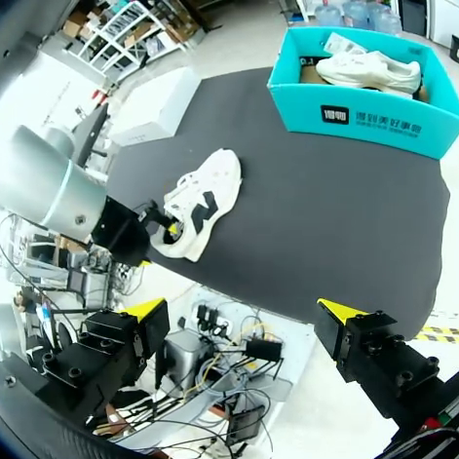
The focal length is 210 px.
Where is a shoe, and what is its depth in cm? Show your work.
Position in the image: (206, 194)
Endpoints: (175, 188), (220, 218)
Size in the image = √((220 − 175)² + (218 − 188)²) = 54 px
True size ≈ 12.3 cm
Distance = focal length × true size / size in the image = 210 × 12.3 / 54 = 47.8 cm
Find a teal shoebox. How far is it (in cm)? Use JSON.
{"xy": [388, 119], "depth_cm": 27.8}
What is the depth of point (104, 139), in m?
2.64
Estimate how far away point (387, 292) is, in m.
0.32
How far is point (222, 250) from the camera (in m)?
0.48
